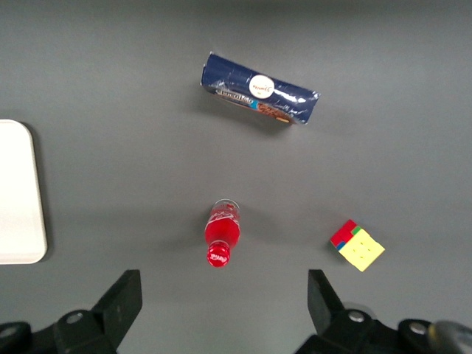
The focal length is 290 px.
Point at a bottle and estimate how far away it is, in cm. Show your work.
Pixel: (222, 230)
Opposite edges: (205, 233), (239, 233)
Size in the image = 239 - 205 = 34 px
Physical size ≈ 5.0 cm
Distance = focal length · physical size / size in the image = 290 · 5.0 / 34 = 42.6 cm
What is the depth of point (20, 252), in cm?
53.4
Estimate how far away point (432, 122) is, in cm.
50.4
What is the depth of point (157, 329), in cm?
56.6
